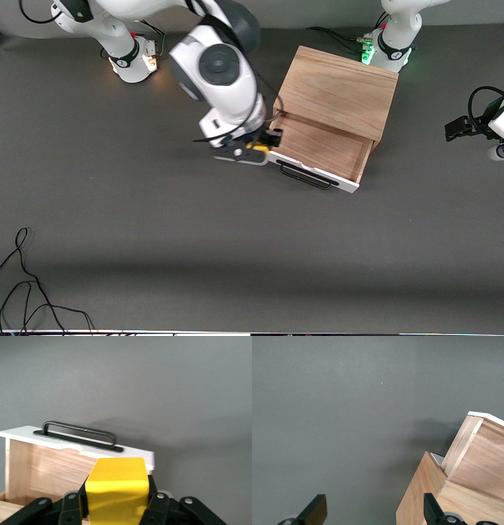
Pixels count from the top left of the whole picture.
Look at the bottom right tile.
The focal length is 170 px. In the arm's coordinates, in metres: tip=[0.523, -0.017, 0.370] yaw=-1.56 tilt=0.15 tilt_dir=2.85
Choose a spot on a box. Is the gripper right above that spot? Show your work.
Box: at (417, 508)
Where the gripper would land: (388, 433)
Error right in the picture: about 0.077 m
Error up in the picture: about -0.172 m
Picture right, in the arm's axes = (cos(yaw), sin(yaw)) = (cos(-1.56), sin(-1.56)) = (0.011, -1.000)
Picture up, in the arm's axes = (-sin(yaw), cos(yaw)) = (1.000, 0.011)
Move = error right * picture right + error up * picture up = 0.077 * (0.011, -1.000) + (-0.172) * (1.000, 0.011) = (-0.171, -0.079) m
Goal = tip + move = (0.523, -0.017) + (-0.171, -0.079) = (0.352, -0.096) m
Length of the move = sqrt((-0.171)^2 + (-0.079)^2) = 0.188 m
Lined up (within 0.02 m)? 0.188 >= 0.02, so no
